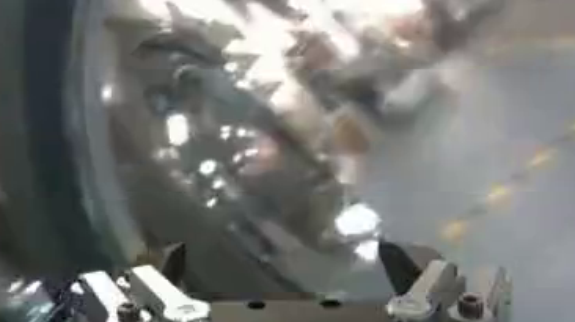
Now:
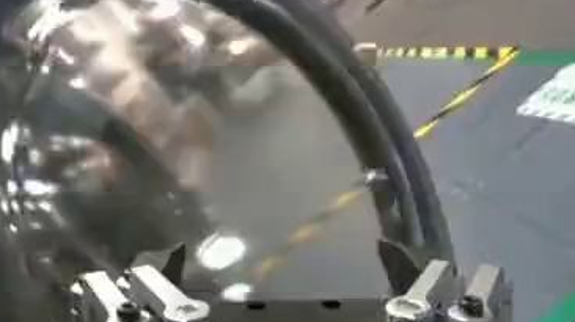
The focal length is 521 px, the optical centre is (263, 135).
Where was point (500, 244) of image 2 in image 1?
out of view
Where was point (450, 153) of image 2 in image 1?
out of view
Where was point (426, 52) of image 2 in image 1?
out of view
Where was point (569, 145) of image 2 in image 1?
out of view
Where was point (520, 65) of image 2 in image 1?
out of view
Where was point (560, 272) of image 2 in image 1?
out of view
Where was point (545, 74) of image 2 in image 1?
out of view
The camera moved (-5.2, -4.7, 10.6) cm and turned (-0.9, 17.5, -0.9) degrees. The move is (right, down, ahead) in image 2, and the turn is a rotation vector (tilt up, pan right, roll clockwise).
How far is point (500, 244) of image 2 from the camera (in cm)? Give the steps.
Same point in image 1: out of view, so can't triangulate
Depth ≈ 102.9 cm
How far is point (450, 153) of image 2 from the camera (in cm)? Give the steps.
Same point in image 1: out of view, so can't triangulate
Depth ≈ 151.0 cm
